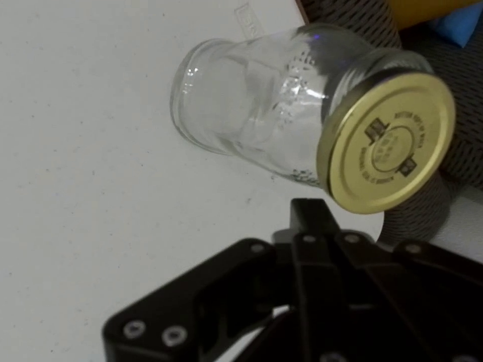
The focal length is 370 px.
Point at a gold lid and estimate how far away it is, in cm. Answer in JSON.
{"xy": [386, 142], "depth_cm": 15.5}
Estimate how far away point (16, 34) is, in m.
0.219
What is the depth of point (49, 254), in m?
0.262
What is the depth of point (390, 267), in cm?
10.4
